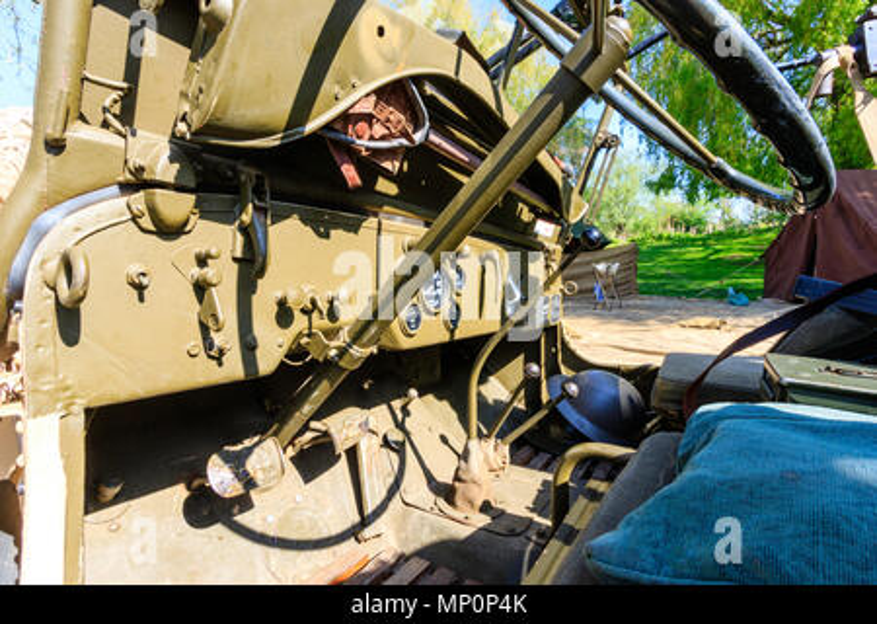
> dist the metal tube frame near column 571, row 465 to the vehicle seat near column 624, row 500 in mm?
~148 mm.
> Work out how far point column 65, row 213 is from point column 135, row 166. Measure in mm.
~126 mm.
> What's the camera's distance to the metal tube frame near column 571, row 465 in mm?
~948 mm.
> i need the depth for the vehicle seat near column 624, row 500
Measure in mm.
~806 mm.
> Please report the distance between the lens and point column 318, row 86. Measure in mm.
~965 mm.
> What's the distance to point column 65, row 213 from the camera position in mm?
~868 mm.
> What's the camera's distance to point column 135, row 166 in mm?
~922 mm.
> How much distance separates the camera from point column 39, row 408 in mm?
~828 mm.
